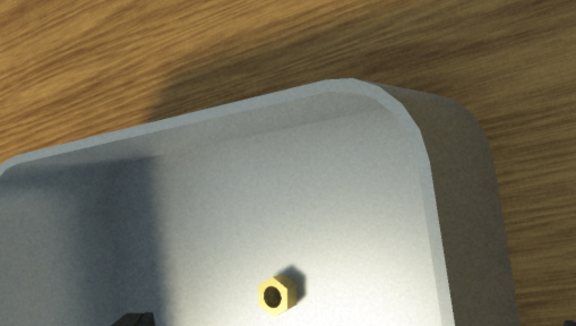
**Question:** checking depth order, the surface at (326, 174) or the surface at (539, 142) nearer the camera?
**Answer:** The surface at (539, 142).

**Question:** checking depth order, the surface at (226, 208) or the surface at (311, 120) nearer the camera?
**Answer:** The surface at (311, 120).

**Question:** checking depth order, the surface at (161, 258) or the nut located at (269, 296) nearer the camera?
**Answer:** The nut located at (269, 296).

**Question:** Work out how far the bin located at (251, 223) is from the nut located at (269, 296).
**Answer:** ~1.4 inches.

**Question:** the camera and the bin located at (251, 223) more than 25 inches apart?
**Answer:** No.

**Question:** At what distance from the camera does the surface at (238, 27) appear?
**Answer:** ~11.6 inches.

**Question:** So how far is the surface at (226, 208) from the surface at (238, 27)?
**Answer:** ~3.6 inches.

